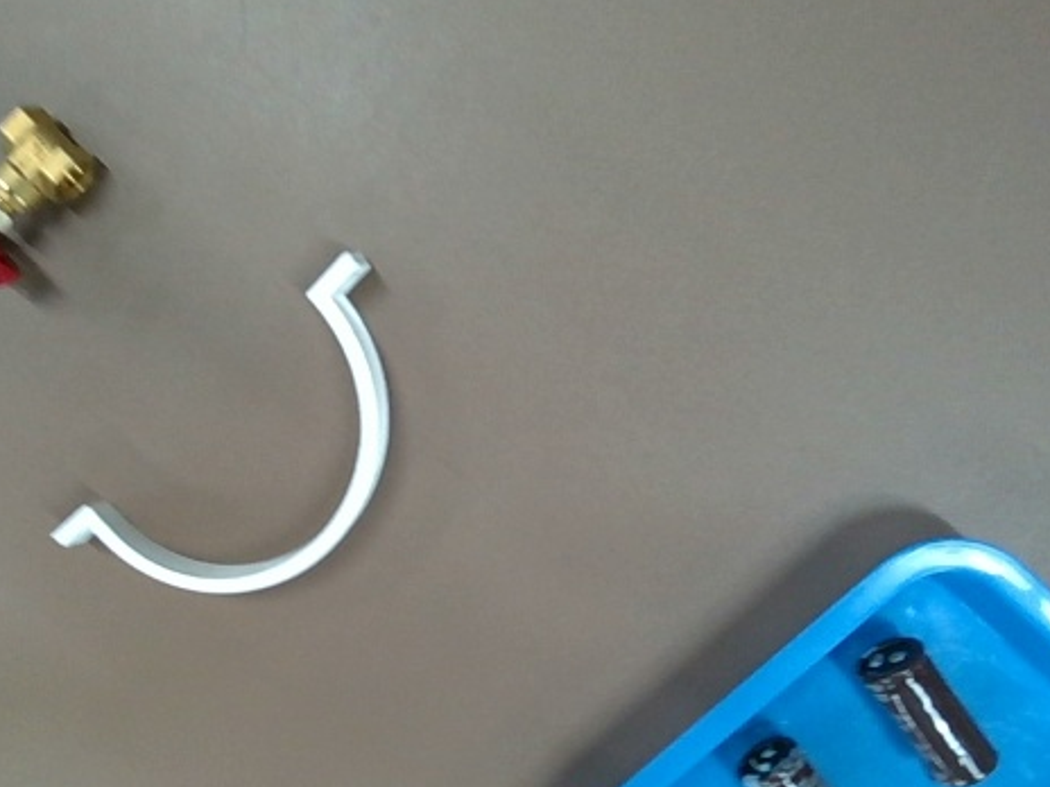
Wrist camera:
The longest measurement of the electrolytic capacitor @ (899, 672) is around 0.068 meters.
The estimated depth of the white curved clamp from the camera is 0.418 meters.
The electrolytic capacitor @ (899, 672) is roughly 0.026 meters across.
